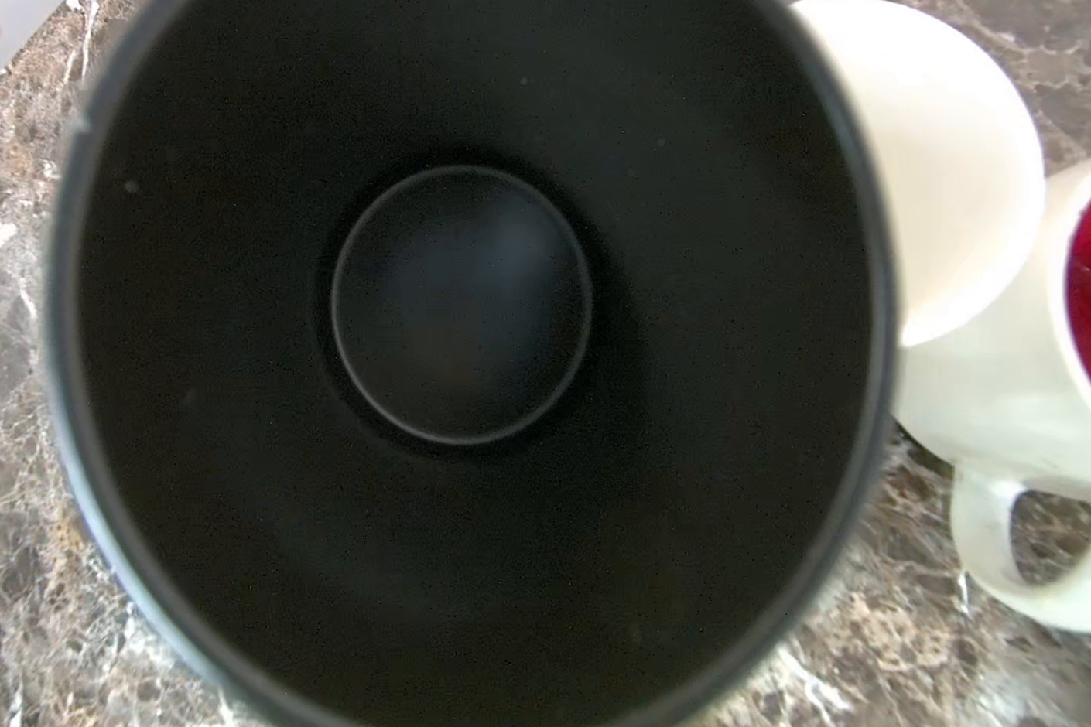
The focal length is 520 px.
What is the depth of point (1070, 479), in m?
0.124
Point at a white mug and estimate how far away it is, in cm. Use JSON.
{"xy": [938, 106], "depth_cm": 12.8}
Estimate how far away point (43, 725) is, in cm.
21.8
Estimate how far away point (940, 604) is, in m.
0.174
